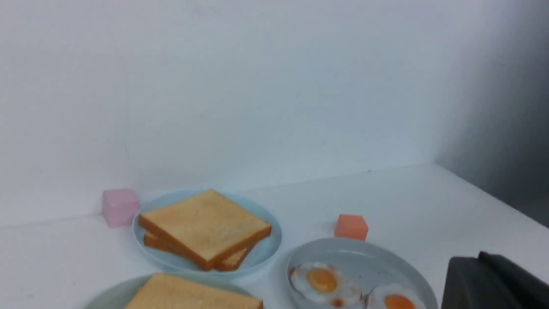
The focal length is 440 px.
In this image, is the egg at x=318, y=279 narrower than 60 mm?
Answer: No
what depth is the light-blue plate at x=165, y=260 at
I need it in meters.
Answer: Approximately 0.522 m.
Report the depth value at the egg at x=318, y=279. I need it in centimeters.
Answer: Looks like 54.4 cm.
